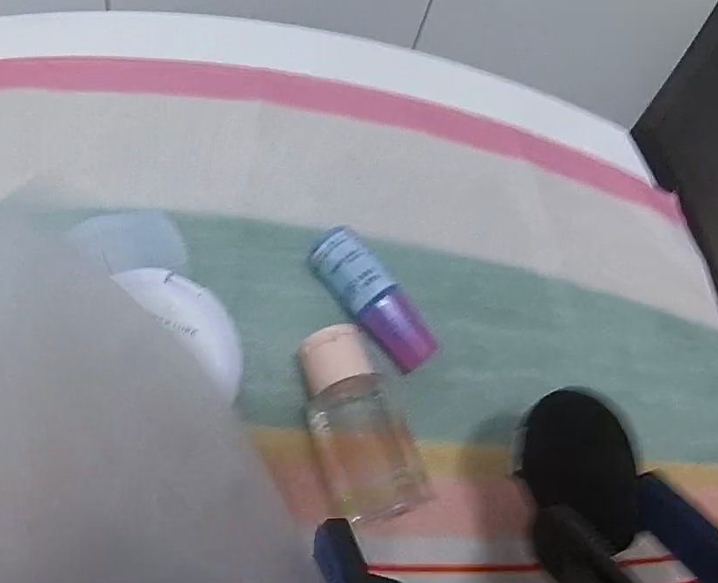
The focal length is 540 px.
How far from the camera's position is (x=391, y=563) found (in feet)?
0.52

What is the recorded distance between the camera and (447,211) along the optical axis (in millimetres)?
256

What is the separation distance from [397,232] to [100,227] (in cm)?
12.3

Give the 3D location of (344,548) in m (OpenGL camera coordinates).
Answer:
(-0.001, -0.053, -0.104)

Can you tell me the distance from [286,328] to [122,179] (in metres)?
0.10

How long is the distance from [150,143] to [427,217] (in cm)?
12.9

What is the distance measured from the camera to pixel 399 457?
0.18 metres

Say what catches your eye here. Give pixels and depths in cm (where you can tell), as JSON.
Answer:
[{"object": "frosted translucent container", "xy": [70, 436]}, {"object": "striped mat", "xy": [450, 171], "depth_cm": 27.4}]

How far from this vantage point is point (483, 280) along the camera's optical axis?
0.24m

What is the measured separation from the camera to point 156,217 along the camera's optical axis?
7.47 inches

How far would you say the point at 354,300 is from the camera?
0.647ft

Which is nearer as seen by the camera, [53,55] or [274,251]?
[274,251]

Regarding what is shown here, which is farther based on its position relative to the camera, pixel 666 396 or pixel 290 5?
pixel 290 5

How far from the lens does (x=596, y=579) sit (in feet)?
0.38

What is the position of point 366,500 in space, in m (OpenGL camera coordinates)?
(0.004, -0.067, -0.166)

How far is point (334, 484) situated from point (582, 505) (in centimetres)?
8.1

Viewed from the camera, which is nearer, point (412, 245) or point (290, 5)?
point (412, 245)

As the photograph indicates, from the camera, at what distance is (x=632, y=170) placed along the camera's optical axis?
0.36 metres
